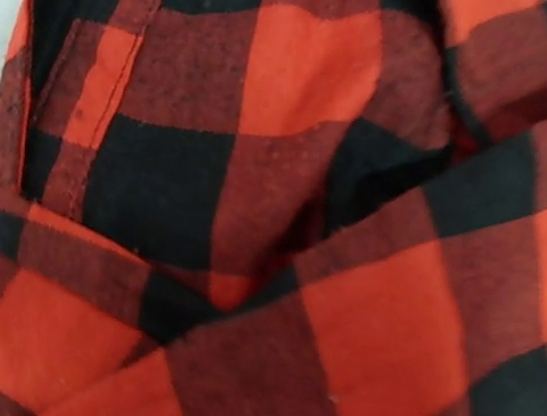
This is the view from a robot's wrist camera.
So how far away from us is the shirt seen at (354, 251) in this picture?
12.6 cm
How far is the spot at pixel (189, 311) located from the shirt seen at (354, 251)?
4.7 cm
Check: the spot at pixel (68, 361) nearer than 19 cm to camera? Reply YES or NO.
YES
